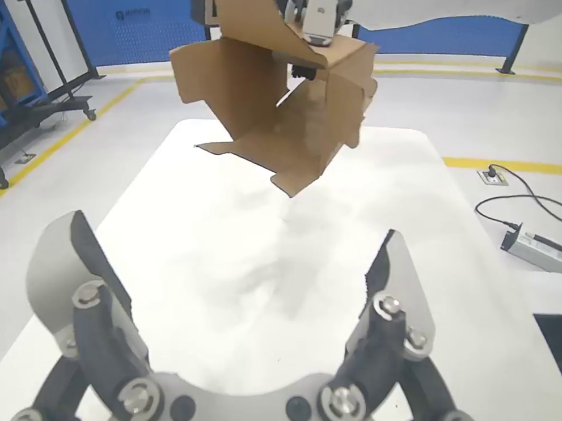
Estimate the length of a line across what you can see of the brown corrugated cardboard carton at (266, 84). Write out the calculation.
Actual size ≈ 12.2 cm
Opposite edges: (192, 44), (358, 134)
Size in pixels = sqrt((358 - 192)^2 + (134 - 44)^2) = 189 px
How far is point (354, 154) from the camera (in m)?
0.553
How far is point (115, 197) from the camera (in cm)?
150.2
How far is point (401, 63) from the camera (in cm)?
264.8
